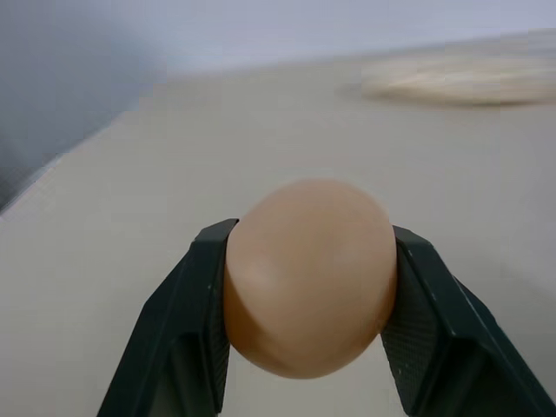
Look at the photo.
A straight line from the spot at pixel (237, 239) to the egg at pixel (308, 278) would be 18 mm long.
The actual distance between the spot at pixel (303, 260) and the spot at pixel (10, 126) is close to 1036 mm.
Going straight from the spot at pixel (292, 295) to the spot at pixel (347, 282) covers 11 mm.
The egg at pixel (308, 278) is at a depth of 66 mm.
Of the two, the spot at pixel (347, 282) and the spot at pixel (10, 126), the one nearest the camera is the spot at pixel (347, 282).
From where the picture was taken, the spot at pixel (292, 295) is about 66 mm away.
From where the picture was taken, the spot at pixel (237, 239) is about 75 mm away.
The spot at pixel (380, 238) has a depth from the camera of 73 mm.
